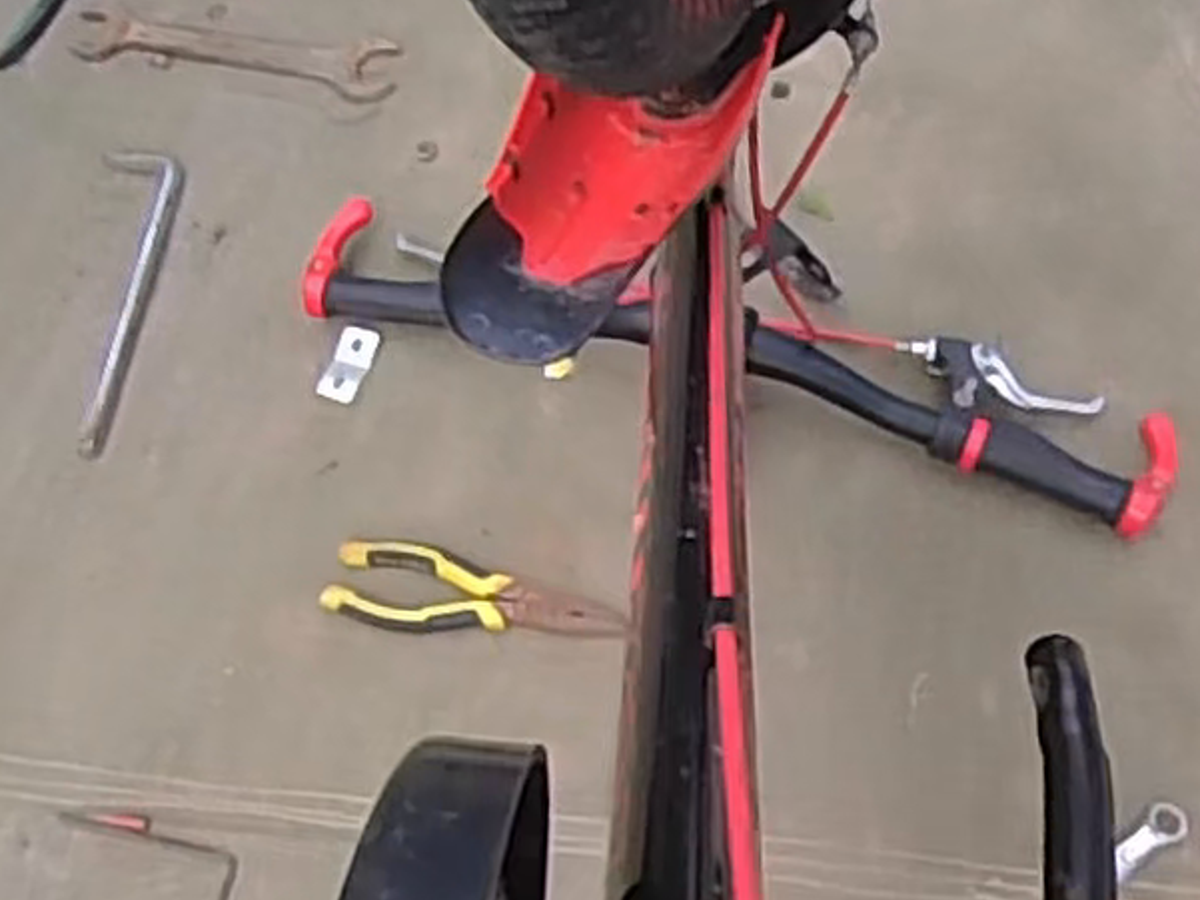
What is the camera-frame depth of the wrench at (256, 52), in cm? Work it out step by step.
Edges: (72, 41), (392, 77)
True size across the line of sight ≈ 24.9 cm
Size in pixels = √((392 − 72)² + (77 − 41)²) = 322 px
Focal length ≈ 1420 px
Depth = focal length × true size ÷ size in pixels = 1420 × 24.9 ÷ 322 = 109.8 cm
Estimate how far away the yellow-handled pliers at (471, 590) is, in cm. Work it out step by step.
Edges: (319, 605), (623, 615)
True size across the line of sight ≈ 18.0 cm
Size in pixels = √((623 − 319)² + (615 − 605)²) = 304 px
Depth = focal length × true size ÷ size in pixels = 1420 × 18.0 ÷ 304 = 84.1 cm
